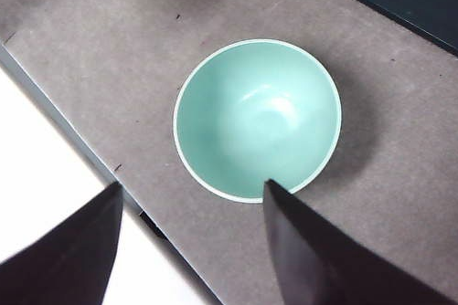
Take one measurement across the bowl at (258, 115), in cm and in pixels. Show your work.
Real span ≈ 12.3 cm
Edge pixels: (176, 143), (338, 96)
Span in the image = √((338 − 176)² + (143 − 96)²) = 169 px
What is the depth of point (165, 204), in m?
0.353
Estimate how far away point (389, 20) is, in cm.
33.7
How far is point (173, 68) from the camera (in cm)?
39.4
